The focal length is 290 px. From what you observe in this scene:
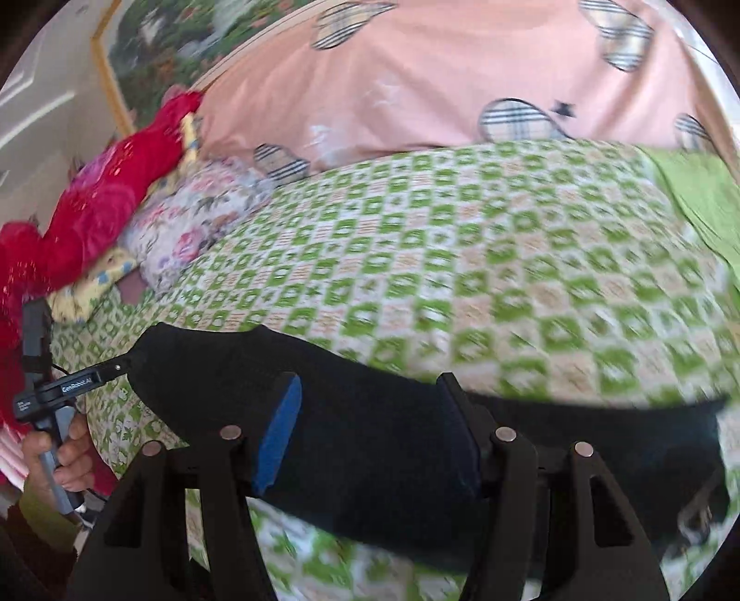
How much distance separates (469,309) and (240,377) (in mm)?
244

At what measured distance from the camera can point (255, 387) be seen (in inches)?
9.98

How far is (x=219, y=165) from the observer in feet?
2.196

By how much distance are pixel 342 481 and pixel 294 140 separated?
647 millimetres

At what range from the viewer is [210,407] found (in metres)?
0.250

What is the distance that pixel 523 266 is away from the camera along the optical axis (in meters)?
0.278

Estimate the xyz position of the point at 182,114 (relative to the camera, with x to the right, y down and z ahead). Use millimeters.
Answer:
(-565, -579, 579)

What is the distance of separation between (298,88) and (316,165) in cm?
19.2

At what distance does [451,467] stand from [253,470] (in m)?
0.144

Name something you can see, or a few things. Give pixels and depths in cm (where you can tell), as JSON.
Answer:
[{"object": "pants", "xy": [371, 439], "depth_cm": 19.5}, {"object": "plain green cloth", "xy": [702, 194]}]

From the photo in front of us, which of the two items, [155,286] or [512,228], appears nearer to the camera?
[512,228]

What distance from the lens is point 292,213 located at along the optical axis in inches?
21.84

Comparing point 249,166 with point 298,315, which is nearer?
point 298,315

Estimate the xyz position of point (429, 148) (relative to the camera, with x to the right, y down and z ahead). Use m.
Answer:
(0.124, -0.311, 0.494)

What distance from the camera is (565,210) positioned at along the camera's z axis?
0.300m

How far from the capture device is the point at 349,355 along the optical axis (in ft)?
0.909

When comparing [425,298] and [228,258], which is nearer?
[425,298]

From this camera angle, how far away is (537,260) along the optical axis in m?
0.274
